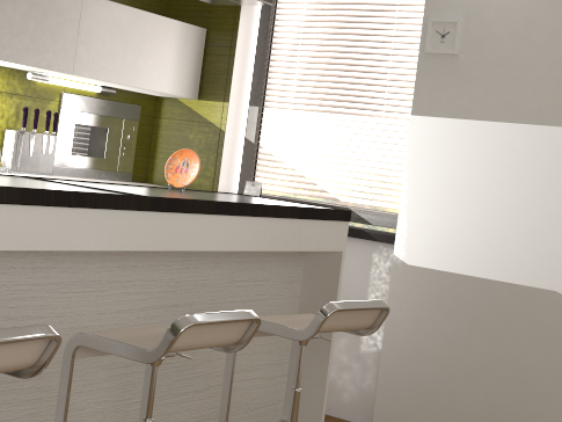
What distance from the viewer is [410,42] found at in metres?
5.63

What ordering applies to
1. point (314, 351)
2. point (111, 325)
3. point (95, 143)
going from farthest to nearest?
point (95, 143)
point (314, 351)
point (111, 325)

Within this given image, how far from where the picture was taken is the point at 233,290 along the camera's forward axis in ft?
14.8

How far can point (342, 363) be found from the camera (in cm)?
558

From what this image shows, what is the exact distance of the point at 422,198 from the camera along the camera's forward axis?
17.2 ft

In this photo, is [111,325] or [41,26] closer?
[111,325]

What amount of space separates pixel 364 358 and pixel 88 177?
6.17 ft

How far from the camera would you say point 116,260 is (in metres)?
3.85

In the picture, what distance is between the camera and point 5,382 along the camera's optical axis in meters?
3.48

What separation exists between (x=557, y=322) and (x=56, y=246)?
2558mm

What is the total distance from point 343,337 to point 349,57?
5.18ft

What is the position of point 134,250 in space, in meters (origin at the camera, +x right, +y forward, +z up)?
(-0.56, 3.93, -0.15)

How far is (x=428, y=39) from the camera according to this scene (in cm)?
521

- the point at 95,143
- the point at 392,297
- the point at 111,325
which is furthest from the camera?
the point at 95,143

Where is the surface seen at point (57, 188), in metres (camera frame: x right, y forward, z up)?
(-0.76, 3.46, 0.08)

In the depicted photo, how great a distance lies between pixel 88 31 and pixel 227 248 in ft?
6.02

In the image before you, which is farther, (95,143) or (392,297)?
(95,143)

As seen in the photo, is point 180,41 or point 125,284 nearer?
point 125,284

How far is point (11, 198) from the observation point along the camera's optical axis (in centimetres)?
311

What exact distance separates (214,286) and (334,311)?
95 centimetres

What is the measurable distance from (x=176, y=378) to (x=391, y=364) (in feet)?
4.72

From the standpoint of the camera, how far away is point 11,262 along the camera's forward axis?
135 inches

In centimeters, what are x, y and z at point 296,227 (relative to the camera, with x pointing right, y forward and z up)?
(7, 449, -7)
